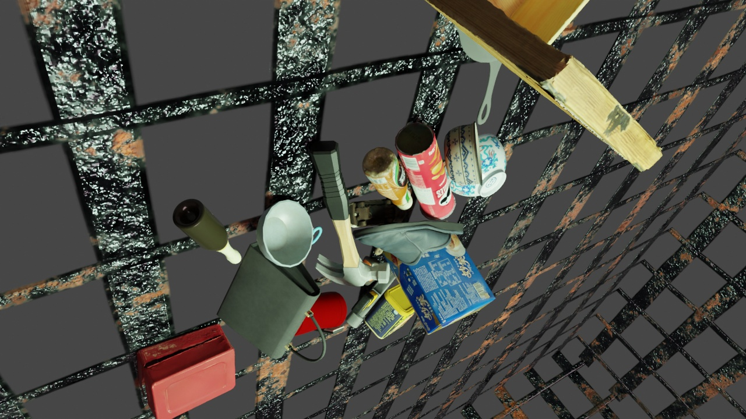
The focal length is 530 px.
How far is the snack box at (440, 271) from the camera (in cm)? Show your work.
Edge pixels: (397, 224), (448, 325)
Actual size parallel to the image plane ~ 24.4 cm
Size in the image = sqrt((448 - 397)**2 + (325 - 224)**2) = 113 px
Depth = focal length * actual size / size in the image = 530 * 24.4 / 113 = 114.4 cm
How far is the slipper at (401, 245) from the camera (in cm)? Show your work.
Edge pixels: (354, 238), (463, 230)
Actual size parallel to the image plane ~ 21.4 cm
Size in the image = sqrt((463 - 354)**2 + (238 - 230)**2) = 109 px
Depth = focal length * actual size / size in the image = 530 * 21.4 / 109 = 104.1 cm
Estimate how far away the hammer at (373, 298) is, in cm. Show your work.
Edge pixels: (391, 270), (349, 326)
Actual size parallel to the image plane ~ 14.4 cm
Size in the image = sqrt((391 - 349)**2 + (326 - 270)**2) = 70 px
Depth = focal length * actual size / size in the image = 530 * 14.4 / 70 = 109.0 cm
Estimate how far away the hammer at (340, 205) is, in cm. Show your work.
Edge pixels: (311, 142), (370, 284)
Actual size parallel to the image plane ~ 26.1 cm
Size in the image = sqrt((370 - 311)**2 + (284 - 142)**2) = 154 px
Depth = focal length * actual size / size in the image = 530 * 26.1 / 154 = 89.8 cm
